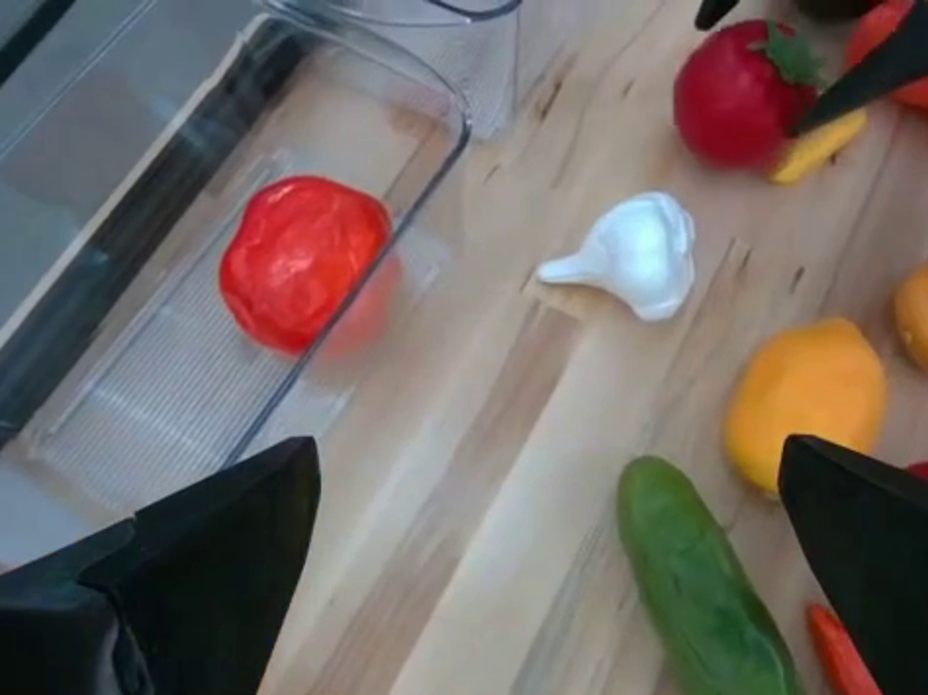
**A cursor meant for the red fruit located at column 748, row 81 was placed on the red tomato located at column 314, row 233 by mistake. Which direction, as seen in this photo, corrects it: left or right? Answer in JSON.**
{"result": "right"}

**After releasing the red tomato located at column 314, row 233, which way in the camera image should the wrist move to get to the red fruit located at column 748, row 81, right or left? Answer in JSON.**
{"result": "right"}

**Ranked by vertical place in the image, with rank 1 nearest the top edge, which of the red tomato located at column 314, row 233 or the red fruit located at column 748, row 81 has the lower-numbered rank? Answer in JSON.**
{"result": "the red fruit"}

